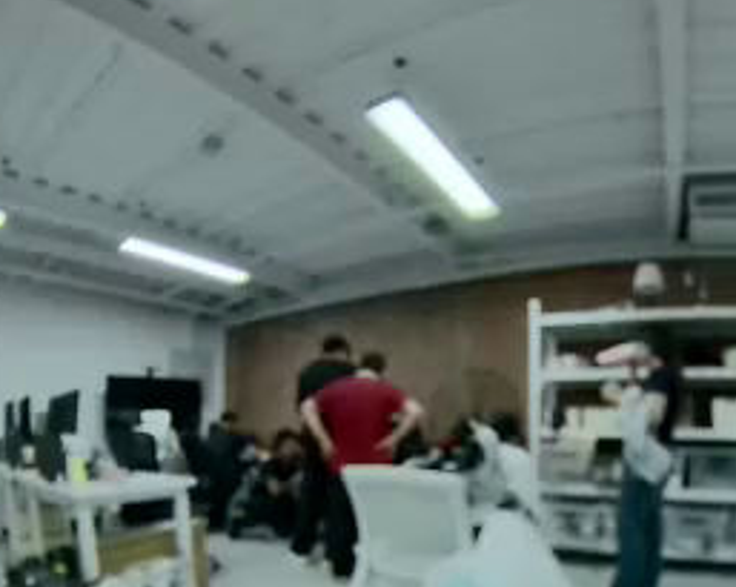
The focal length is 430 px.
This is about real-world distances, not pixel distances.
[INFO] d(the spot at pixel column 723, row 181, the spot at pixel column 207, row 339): 5.73 metres
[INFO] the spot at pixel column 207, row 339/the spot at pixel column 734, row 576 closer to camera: the spot at pixel column 734, row 576
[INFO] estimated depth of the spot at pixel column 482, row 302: 4.12 metres
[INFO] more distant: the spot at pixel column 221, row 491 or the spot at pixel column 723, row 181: the spot at pixel column 221, row 491
